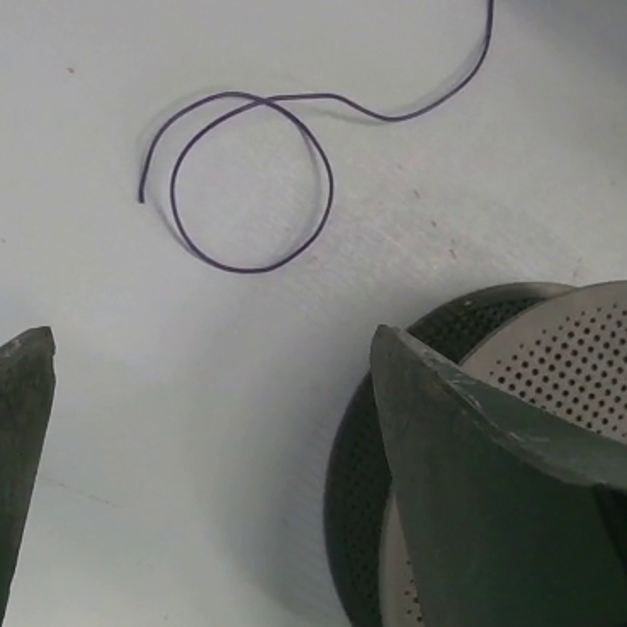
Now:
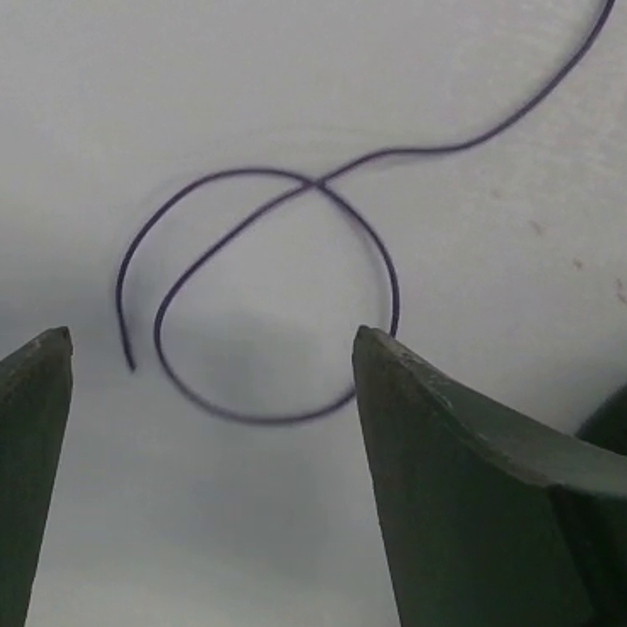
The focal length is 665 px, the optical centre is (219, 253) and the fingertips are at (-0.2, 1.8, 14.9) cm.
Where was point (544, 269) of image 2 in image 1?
[415, 221]
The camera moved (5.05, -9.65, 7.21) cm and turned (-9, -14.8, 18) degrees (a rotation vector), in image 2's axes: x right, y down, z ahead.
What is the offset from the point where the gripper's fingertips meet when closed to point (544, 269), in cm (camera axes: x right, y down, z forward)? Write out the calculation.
Same point in image 1: (415, 221)
Lens distortion: small
Corrected for the turn = (415, 221) rotated by (9, 14.8, -18) degrees = (587, 7)
Disparity in y = 7 - 269 = -262 px
Pixels from centre = 7 - 253 = -246 px
Depth = (focal length · move down - pixels from centre · move ahead) / disparity = (665 · (-9.65) - (-246) · 7.21) / (-262) = (-6417.25 - (-1773.66)) / (-262) = -4643.59 / (-262) = 17.7 cm
Right of the camera = (x - centre x) · depth / focal length = (544 - 219) · 17.7 / 665 = 8.7 cm
Down from the camera = (y - centre y) · depth / focal length = (269 - 253) · 17.7 / 665 = 0.4 cm
From the fingertips = (right, down, depth) - fingertips = (8.7, 0.4, 17.7) - (-0.2, 1.8, 14.9) = (8.9, -1.4, 2.8) cm
Between the fingers? no
